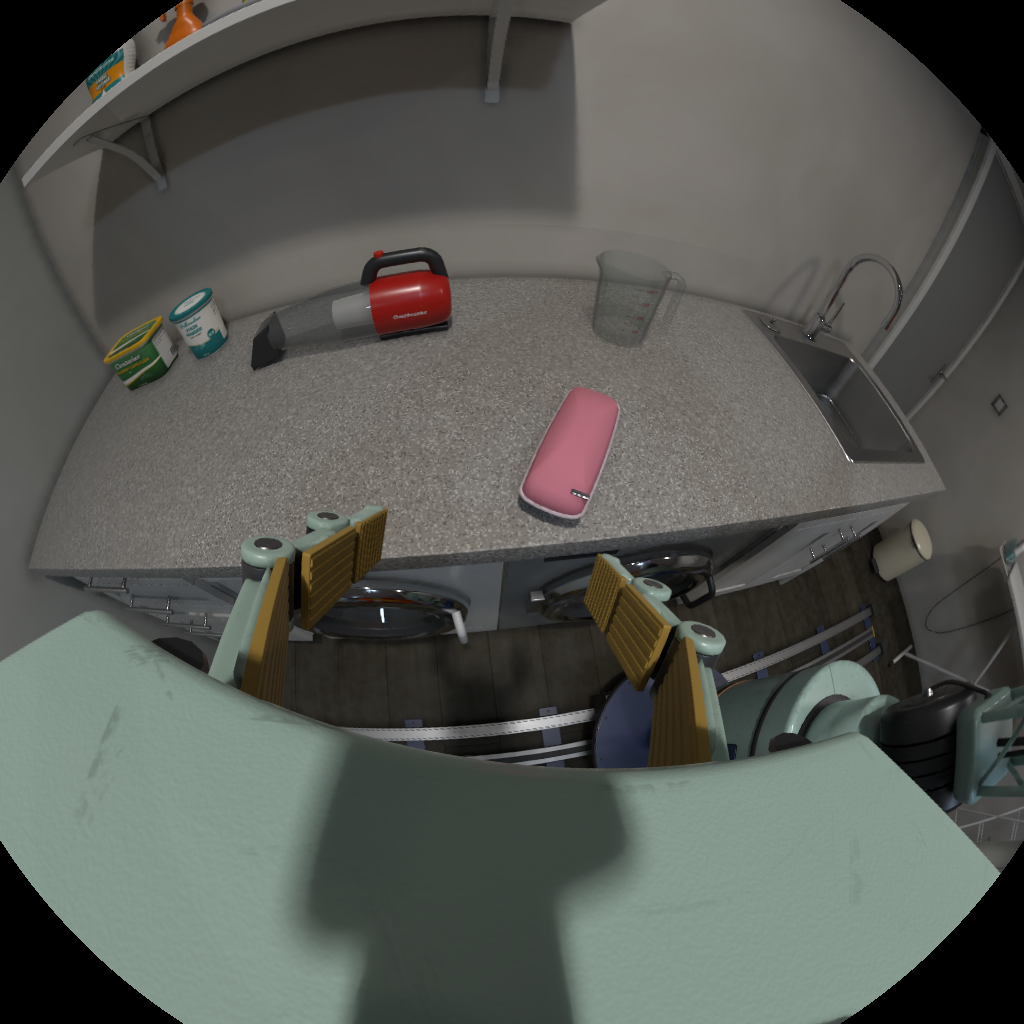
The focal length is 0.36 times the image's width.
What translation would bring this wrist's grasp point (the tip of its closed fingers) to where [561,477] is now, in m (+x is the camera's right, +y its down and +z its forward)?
(0.064, -0.065, 0.174)

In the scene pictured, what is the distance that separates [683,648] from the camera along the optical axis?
0.370 ft

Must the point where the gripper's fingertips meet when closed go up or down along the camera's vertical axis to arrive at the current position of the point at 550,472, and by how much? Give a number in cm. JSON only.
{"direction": "up", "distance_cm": 7.0}

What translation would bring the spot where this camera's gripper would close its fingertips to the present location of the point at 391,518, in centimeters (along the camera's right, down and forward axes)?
(-12.2, -2.3, 19.8)

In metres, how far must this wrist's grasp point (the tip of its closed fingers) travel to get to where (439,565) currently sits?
0.223

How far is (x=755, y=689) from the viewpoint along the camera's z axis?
1.612 feet

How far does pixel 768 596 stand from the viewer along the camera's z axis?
1315mm

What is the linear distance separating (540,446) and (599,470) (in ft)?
0.235

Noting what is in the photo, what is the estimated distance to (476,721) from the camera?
106.4 cm

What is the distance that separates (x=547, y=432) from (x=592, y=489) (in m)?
0.086

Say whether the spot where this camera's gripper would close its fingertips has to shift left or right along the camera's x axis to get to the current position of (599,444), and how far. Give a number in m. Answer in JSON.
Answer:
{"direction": "right", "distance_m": 0.111}

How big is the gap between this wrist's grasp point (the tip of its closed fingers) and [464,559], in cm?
20.7

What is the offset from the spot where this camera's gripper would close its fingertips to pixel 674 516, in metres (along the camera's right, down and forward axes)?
(0.211, -0.024, 0.220)

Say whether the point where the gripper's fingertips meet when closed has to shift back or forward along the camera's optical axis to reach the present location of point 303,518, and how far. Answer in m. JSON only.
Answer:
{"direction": "forward", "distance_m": 0.190}

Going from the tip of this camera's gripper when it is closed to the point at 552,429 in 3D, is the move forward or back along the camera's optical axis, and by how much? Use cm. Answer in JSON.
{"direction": "forward", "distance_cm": 20.6}

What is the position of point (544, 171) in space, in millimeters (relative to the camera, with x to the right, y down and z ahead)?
(61, -635, 473)

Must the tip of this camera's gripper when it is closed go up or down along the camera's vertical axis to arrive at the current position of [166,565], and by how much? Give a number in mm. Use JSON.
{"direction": "down", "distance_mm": 43}

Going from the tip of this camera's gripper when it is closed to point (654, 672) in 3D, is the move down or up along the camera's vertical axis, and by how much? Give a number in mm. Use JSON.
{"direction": "down", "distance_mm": 39}

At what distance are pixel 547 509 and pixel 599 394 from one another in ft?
0.578

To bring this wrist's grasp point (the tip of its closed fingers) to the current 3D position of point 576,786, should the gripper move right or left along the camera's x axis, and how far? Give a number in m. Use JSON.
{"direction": "right", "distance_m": 0.019}
